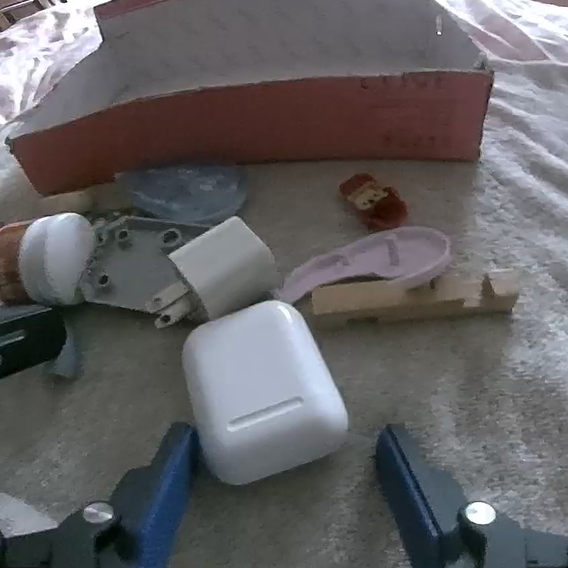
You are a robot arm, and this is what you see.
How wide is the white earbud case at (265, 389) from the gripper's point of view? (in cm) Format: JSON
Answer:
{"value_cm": 4.2}
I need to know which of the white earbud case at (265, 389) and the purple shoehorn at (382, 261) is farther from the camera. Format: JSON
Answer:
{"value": "purple shoehorn"}
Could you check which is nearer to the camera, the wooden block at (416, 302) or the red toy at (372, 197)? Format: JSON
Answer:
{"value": "wooden block"}
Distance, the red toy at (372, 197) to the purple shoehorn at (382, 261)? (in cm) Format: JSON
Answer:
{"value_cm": 3.0}
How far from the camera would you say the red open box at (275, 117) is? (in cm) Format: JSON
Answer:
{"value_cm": 16.9}
